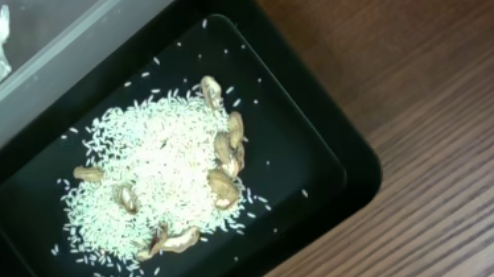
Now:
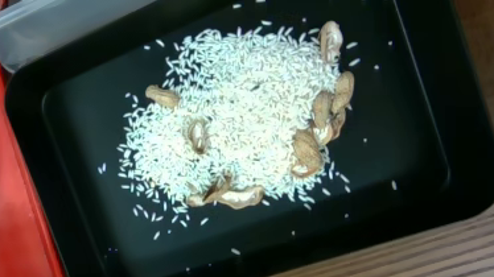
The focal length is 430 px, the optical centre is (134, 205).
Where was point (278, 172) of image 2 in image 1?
[205, 210]
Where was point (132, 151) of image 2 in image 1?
[77, 227]
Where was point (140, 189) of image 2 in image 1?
[93, 258]
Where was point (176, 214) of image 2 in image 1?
[130, 272]
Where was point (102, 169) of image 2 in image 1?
[55, 250]
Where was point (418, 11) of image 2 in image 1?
[269, 51]
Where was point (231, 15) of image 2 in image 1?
[125, 92]
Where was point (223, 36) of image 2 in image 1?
[124, 110]
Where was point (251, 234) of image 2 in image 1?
[201, 270]
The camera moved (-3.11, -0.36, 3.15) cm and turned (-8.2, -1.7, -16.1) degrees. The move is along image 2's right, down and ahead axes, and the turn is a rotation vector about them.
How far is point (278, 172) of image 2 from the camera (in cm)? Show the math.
In image 1: (205, 210)
Lens distortion: small
Corrected for the turn = (205, 210) rotated by (8.2, 1.7, 16.1) degrees = (223, 170)
Parallax in x = 223 − 278 = -55 px
Pixels from centre = 223 − 134 = 89 px
Depth = (focal length × move right − pixels from centre × move ahead) ÷ parallax = (430 × (-3.11) − 89 × 3.15) ÷ (-55) = (-1337.3 − 280.35) ÷ (-55) = -1617.65 ÷ (-55) = 29.4 cm
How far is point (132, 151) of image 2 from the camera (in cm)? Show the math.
In image 1: (77, 227)
Lens distortion: small
Corrected for the turn = (77, 227) rotated by (8.2, 1.7, 16.1) degrees = (94, 151)
Parallax in x = 94 − 132 = -38 px
Pixels from centre = 94 − 134 = -40 px
Depth = (focal length × move right − pixels from centre × move ahead) ÷ parallax = (430 × (-3.11) − (-40) × 3.15) ÷ (-38) = (-1337.3 − (-126)) ÷ (-38) = -1211.3 ÷ (-38) = 31.9 cm
